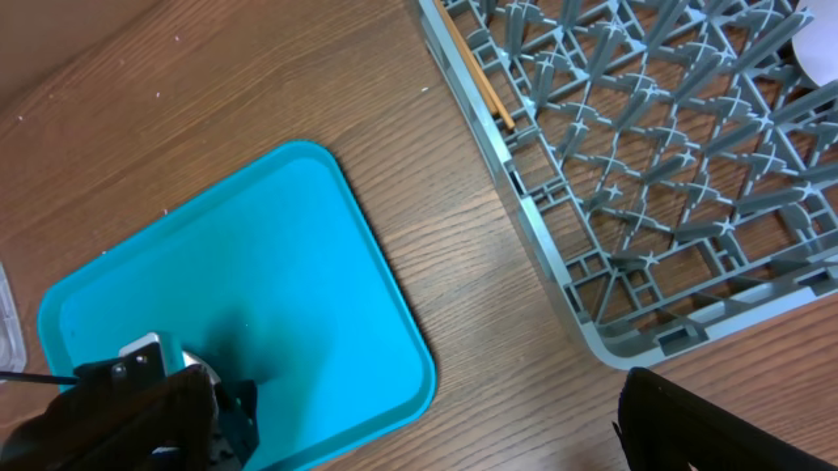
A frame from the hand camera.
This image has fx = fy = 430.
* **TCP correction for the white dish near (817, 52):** Right by 11.4 inches, then up by 2.5 inches
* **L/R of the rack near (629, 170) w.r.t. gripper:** Right
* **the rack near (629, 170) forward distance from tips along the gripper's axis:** 11.3 inches
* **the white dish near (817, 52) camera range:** 12.0 inches
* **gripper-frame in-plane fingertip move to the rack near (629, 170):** Right by 7.2 inches, then down by 1.2 inches
